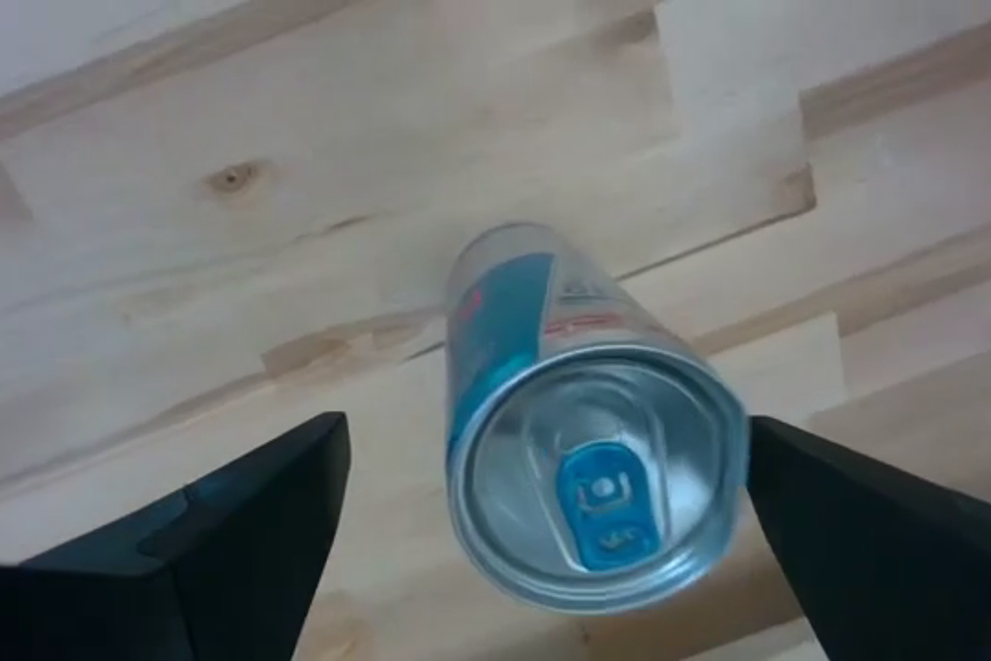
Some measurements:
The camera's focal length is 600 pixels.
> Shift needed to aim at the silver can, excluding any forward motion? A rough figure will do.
right by 7 mm; up by 10 mm
